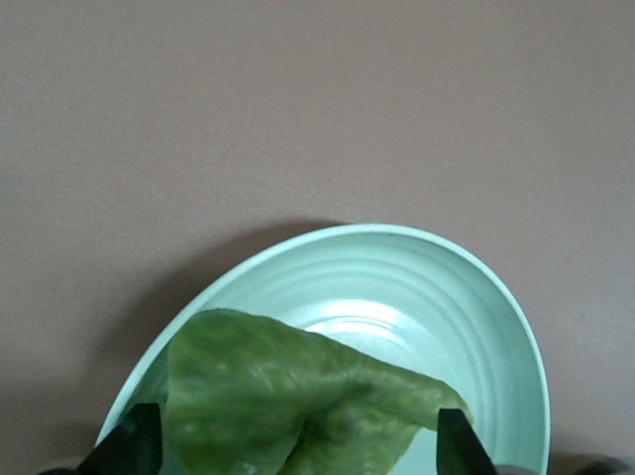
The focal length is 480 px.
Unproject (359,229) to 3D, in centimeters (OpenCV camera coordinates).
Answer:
(1.5, -0.3, 17.1)

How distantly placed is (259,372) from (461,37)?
7.14 inches

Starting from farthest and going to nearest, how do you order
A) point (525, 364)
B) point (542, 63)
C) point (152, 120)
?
point (542, 63) → point (525, 364) → point (152, 120)

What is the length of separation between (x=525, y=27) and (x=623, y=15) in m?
0.085

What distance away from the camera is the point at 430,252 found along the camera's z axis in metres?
0.192

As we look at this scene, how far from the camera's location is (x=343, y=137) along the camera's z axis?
19.9 cm

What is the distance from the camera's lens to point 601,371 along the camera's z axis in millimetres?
277

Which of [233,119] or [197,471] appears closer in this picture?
[197,471]

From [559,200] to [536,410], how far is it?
0.113 meters

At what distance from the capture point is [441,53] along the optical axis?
221mm

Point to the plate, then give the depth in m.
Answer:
(486, 307), 0.210 m

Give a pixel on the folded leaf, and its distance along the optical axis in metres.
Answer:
[289,425], 0.149 metres

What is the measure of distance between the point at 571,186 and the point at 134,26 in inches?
9.08

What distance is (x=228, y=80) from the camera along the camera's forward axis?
0.178 metres

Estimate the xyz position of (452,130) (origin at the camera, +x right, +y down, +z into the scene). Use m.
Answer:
(0.064, -0.051, 0.224)

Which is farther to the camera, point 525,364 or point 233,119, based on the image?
point 525,364

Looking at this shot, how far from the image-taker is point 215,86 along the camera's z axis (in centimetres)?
17.6

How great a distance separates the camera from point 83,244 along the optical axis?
0.158 m

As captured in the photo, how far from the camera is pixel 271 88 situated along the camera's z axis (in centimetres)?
18.5
